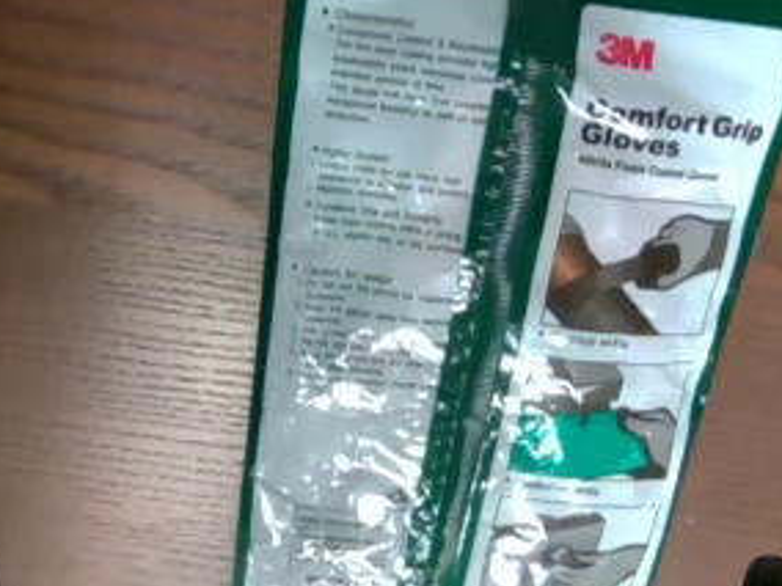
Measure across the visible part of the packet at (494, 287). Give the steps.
Real span ~ 13.3 cm
Opposite edges: (268, 260), (728, 315)
Span in pixels = sqrt((728 - 268)**2 + (315 - 260)**2) = 463 px
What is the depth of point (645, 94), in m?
0.233
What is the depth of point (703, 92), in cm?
23.4
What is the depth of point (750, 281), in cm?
26.4
